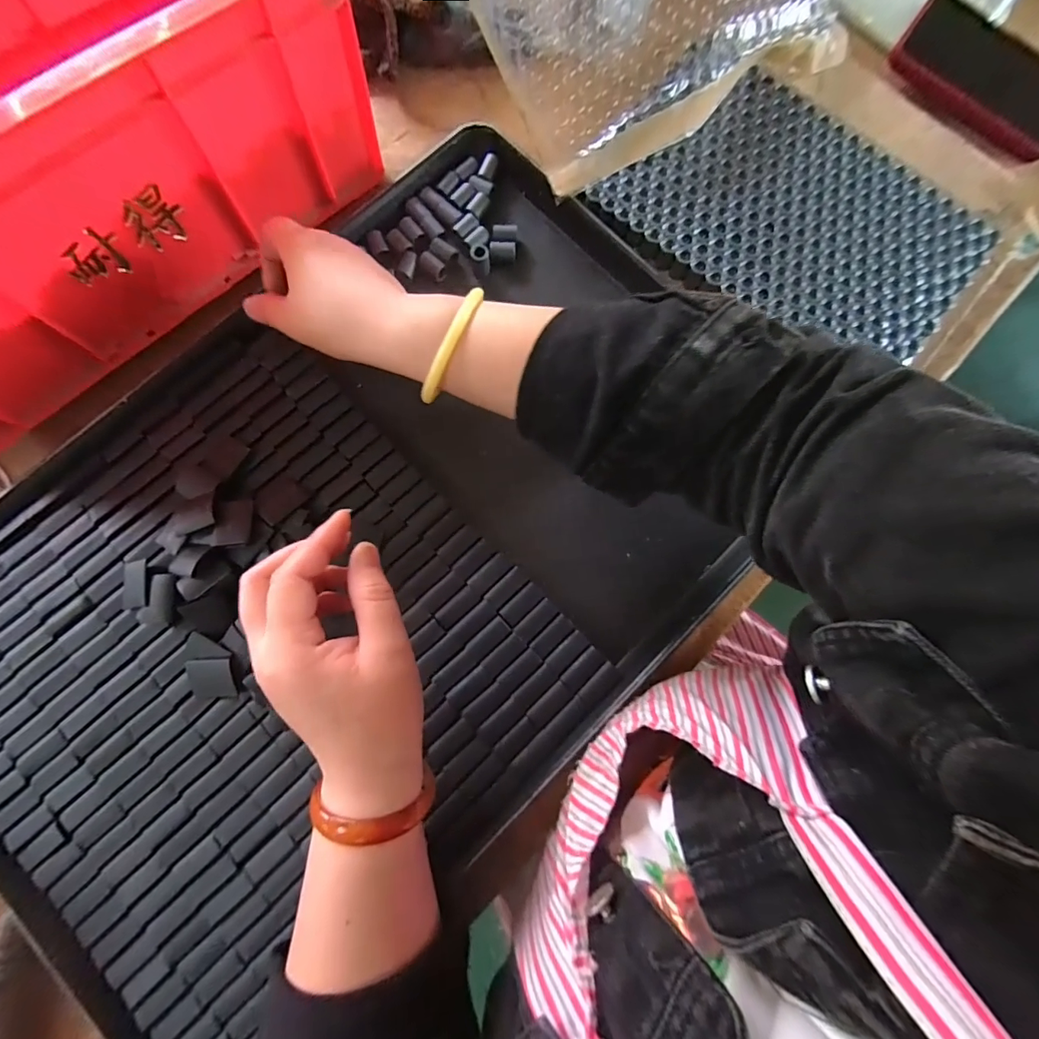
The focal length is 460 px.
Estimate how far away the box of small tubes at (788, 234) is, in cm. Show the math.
Opposite edges: (636, 163), (919, 352)
Actual size ≈ 27.5 cm
Size in the image = √((919 - 636)² + (352 - 163)²) = 340 px
Depth = focal length × actual size / size in the image = 460 × 27.5 / 340 = 37.2 cm
